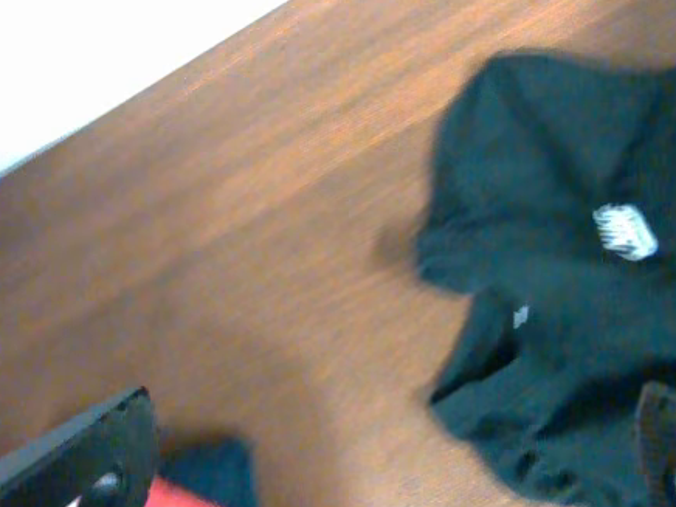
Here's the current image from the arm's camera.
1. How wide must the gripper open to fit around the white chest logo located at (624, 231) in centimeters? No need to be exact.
Approx. 3 centimetres.
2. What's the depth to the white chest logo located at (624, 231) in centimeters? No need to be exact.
Approx. 31 centimetres.
